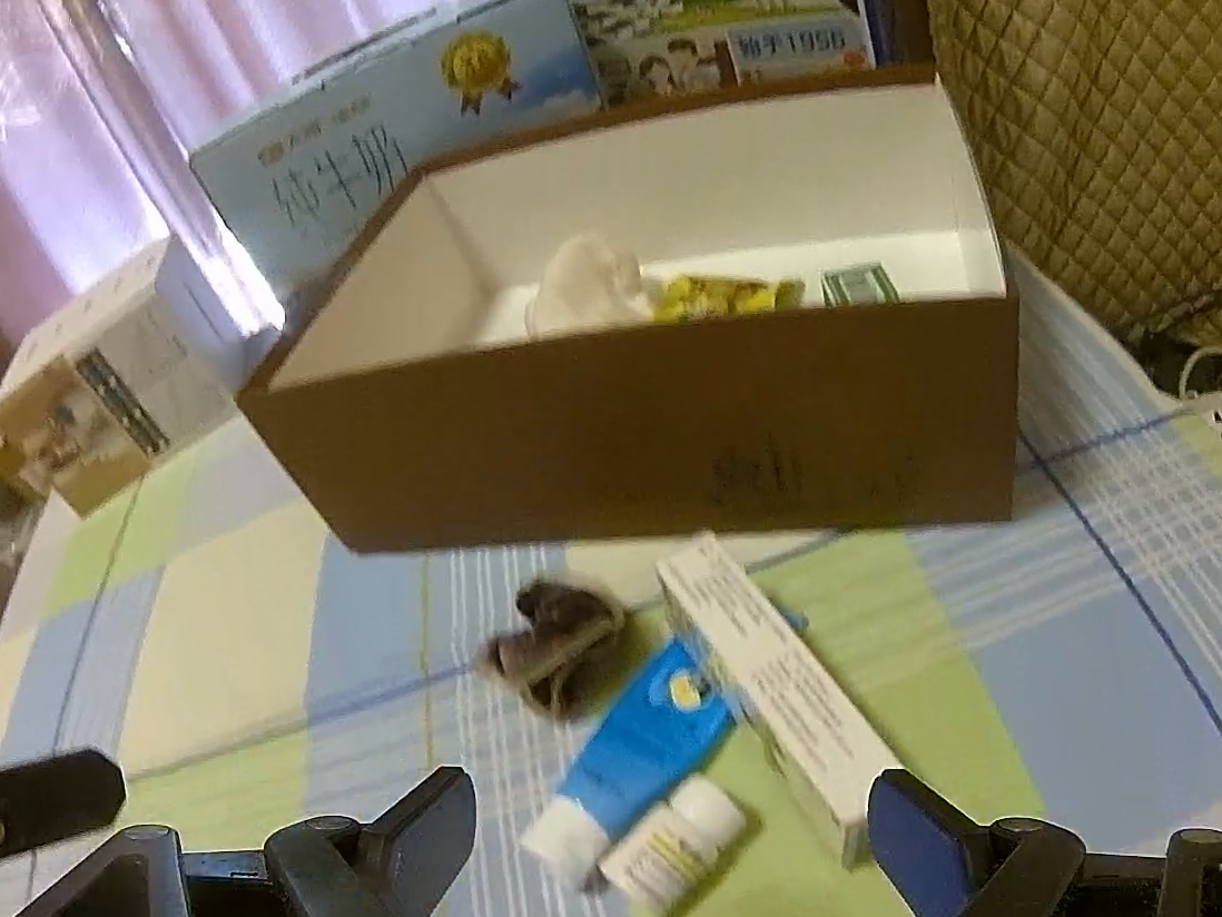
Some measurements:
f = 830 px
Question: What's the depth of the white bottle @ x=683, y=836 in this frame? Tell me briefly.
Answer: Relative to the camera, the white bottle @ x=683, y=836 sits at a depth of 26.9 centimeters.

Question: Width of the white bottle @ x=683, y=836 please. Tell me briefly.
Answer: Width-wise, the white bottle @ x=683, y=836 comes in at 2.9 centimeters.

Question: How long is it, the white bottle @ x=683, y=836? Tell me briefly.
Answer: Measured along its longest side, the white bottle @ x=683, y=836 is about 4.8 centimeters.

